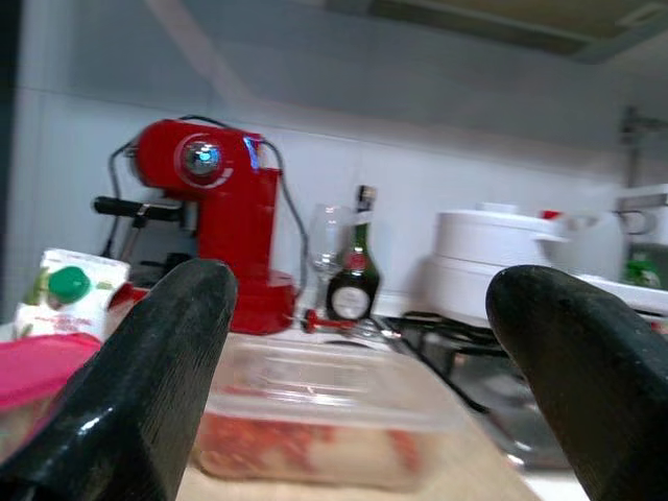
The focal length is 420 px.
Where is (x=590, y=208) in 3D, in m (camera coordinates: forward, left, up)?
(0.893, -0.547, 0.077)

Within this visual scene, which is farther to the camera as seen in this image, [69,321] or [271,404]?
[69,321]

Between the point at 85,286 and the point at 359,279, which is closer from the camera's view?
the point at 85,286

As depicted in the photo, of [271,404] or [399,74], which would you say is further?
[399,74]

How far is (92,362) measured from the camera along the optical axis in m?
0.06

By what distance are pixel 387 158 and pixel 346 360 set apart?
0.56 metres

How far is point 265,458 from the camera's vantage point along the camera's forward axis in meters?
0.26

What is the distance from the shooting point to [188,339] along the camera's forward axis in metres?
0.07

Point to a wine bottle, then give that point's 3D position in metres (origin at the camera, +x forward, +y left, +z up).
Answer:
(355, 276), at (0.708, -0.038, -0.052)

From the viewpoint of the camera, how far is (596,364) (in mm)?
67

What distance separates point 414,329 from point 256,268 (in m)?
0.26

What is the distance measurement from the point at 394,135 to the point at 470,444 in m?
0.62

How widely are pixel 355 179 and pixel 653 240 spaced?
1.879 ft

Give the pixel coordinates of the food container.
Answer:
[323,419]

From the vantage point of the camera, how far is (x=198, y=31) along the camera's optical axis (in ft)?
2.58

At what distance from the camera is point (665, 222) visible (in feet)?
2.56

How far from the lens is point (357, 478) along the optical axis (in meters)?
0.27

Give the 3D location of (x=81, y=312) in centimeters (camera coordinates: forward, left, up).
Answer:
(33.6, 20.0, -5.4)

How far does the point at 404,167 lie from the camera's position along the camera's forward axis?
83.7cm

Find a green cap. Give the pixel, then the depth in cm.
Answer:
[69, 286], 33.7 cm
